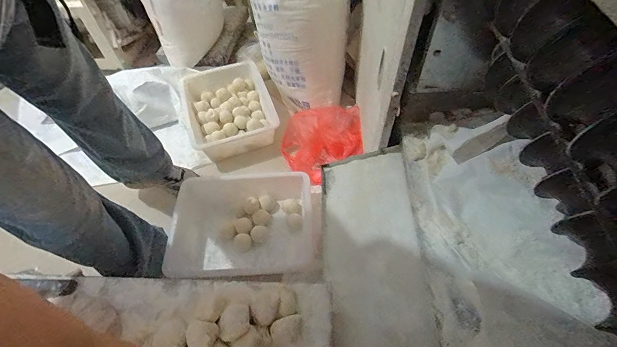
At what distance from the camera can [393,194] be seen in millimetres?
693

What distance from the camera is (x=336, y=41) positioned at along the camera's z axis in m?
1.093

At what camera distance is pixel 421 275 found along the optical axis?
0.560m

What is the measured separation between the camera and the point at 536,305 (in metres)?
0.443

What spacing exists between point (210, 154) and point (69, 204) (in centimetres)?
63.2

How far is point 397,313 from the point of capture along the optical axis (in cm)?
55.8

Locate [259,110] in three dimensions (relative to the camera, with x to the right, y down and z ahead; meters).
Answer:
(-0.199, -0.255, 1.237)

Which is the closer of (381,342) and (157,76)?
(381,342)

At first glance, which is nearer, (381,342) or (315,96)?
(381,342)

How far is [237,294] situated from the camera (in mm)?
547

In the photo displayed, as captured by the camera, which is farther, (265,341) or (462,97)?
(462,97)

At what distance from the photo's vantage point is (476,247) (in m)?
0.521

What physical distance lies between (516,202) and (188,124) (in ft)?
3.372

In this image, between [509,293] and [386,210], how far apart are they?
278mm

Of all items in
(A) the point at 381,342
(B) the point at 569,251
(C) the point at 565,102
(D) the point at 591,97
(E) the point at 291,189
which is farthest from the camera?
(E) the point at 291,189

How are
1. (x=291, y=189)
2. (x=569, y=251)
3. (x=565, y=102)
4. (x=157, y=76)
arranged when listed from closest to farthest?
(x=565, y=102), (x=569, y=251), (x=291, y=189), (x=157, y=76)

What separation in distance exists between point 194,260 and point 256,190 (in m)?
0.293

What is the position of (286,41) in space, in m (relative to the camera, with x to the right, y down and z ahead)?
(-0.073, -0.445, 1.034)

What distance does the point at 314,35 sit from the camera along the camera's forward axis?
1.045m

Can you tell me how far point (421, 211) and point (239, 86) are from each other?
989 mm

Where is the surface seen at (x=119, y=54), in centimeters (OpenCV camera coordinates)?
(-82.5, -52.1, 133.9)

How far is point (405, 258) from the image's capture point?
59.6cm

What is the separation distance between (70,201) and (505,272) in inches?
29.40
